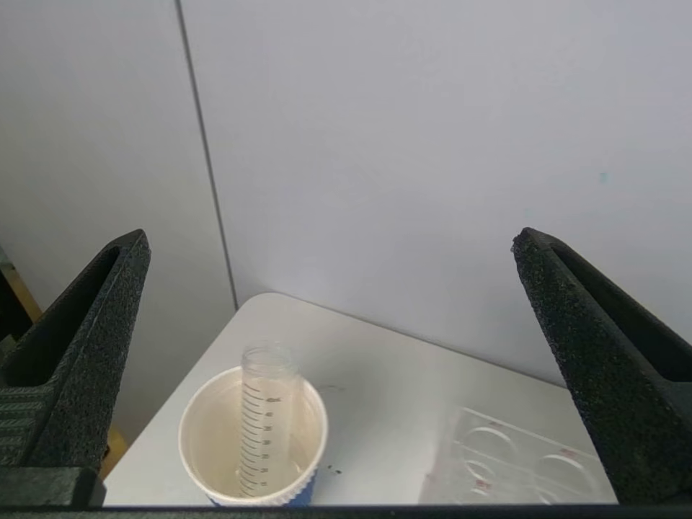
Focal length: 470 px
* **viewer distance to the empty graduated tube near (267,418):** 0.260 m
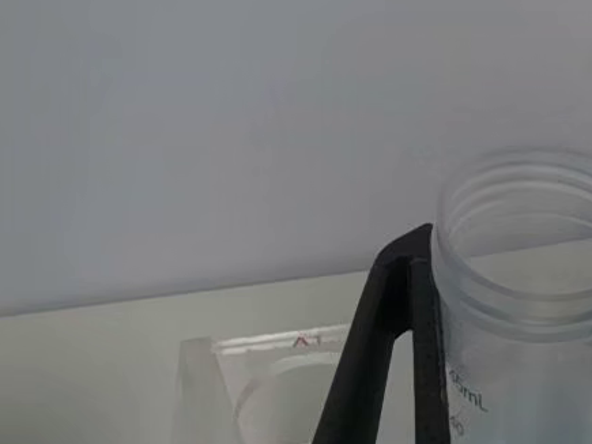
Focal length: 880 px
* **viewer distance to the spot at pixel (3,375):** 0.316 m
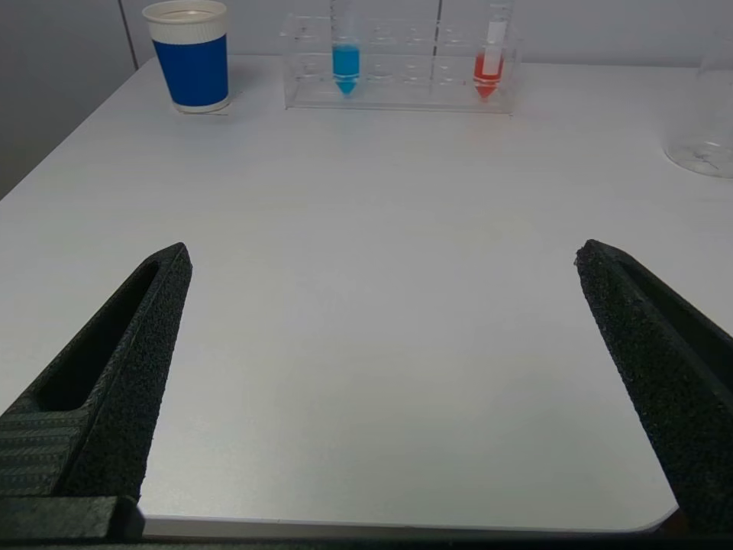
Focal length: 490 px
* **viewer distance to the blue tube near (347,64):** 0.499 m
